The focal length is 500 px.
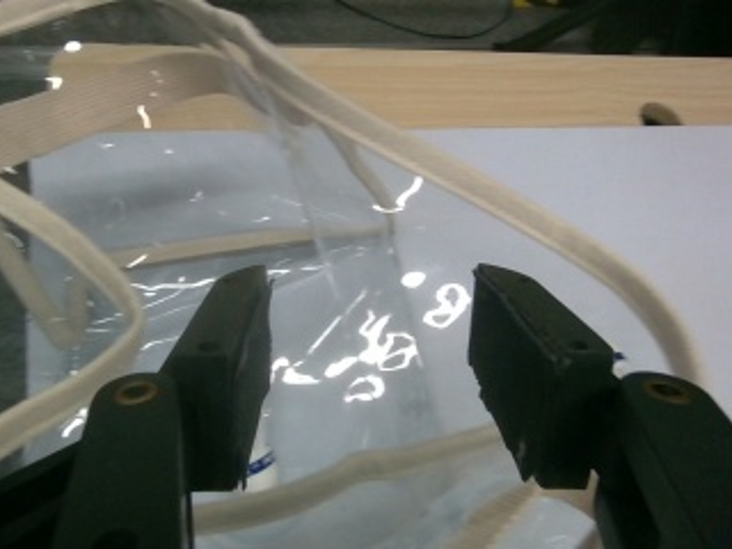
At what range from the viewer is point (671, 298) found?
404 millimetres

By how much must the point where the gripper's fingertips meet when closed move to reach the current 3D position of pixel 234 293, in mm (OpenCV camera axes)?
(-23, -4, -26)

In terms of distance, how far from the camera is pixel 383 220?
355 millimetres

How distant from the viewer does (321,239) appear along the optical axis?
33.0 centimetres

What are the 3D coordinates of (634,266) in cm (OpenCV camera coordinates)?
(20.9, -0.6, 40.6)

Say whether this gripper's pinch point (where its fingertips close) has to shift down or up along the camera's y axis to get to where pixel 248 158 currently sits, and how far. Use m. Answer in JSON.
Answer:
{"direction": "up", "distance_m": 0.089}

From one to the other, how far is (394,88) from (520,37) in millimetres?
1273

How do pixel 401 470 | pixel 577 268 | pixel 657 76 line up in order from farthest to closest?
pixel 657 76
pixel 577 268
pixel 401 470

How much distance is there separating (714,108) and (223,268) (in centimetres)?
53.4

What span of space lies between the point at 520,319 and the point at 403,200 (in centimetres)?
28.9

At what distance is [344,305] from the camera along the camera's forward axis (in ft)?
1.060

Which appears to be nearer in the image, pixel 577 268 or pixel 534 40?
pixel 577 268

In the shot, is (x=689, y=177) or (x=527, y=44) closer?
(x=689, y=177)

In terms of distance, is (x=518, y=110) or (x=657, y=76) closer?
(x=518, y=110)

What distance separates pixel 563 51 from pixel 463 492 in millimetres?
1529

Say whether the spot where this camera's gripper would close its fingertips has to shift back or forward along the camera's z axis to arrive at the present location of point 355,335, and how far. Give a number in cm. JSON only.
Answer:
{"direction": "forward", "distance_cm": 20.5}

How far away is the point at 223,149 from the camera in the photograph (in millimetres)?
341

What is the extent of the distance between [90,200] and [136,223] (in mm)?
33

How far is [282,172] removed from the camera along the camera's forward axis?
34.5 cm

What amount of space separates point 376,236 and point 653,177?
267 millimetres

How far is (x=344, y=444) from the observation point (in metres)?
0.293

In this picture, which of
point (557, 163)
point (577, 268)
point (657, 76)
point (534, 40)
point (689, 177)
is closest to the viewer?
point (577, 268)

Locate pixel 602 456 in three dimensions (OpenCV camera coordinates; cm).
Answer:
(3.5, 2.7, 7.7)

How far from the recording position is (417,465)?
291mm

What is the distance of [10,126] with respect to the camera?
0.183 metres

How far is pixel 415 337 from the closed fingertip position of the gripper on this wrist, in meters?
0.222

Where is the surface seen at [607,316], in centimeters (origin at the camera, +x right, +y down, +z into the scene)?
(17.6, 3.1, 37.9)
